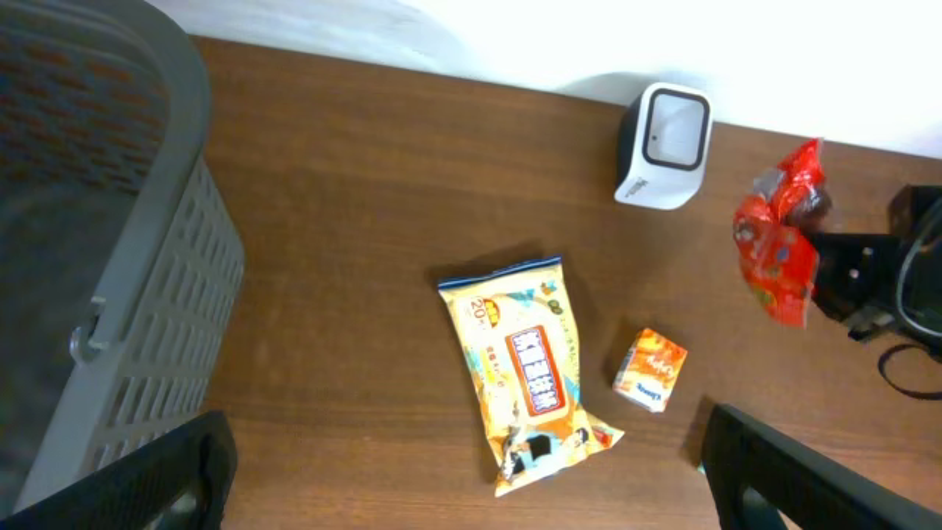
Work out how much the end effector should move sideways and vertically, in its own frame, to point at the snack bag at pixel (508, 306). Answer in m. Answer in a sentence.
Move the gripper 0.036 m to the right and 0.185 m down.
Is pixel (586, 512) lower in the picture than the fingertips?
Yes.
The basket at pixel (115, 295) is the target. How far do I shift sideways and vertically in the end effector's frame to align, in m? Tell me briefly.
Move 0.148 m to the left and 0.025 m down.
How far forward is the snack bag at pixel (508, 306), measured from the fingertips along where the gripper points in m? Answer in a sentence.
To be level with the snack bag at pixel (508, 306), the gripper must still advance 0.358 m.
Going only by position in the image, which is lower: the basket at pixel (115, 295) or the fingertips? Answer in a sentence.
The fingertips are lower in the image.
